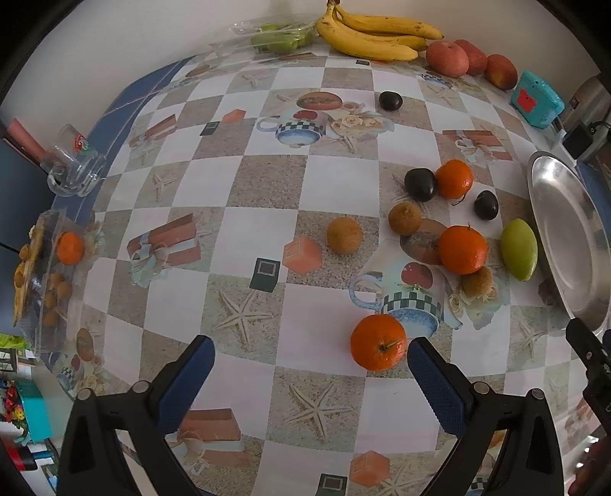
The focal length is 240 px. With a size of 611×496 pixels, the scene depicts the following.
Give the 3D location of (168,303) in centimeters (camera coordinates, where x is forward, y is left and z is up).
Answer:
(17.8, 12.4, -3.0)

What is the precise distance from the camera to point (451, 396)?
2.49 inches

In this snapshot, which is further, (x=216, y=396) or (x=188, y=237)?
(x=188, y=237)

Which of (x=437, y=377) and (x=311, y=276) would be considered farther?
(x=311, y=276)

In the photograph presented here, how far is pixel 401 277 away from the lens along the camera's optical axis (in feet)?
0.546

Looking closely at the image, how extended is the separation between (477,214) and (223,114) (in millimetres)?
305

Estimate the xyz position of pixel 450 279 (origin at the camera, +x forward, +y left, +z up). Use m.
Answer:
(0.163, -0.112, -0.008)

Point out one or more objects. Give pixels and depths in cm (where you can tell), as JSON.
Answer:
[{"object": "orange", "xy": [378, 343], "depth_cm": 13.0}, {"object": "steel dish", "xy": [564, 232]}, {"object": "glass mug", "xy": [72, 167]}, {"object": "green mango", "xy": [518, 248]}]

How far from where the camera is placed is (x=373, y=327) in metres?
0.135

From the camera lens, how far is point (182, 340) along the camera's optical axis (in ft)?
0.555

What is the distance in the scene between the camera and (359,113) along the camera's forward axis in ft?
0.701

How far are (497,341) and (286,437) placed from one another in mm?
187

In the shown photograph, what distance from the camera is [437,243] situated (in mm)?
171

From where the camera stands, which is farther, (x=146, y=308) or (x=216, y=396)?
(x=146, y=308)

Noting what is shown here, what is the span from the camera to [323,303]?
6.57 inches

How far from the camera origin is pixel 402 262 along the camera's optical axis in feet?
0.557

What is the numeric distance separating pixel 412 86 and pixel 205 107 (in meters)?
0.281

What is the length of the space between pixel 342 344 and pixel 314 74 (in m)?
0.328
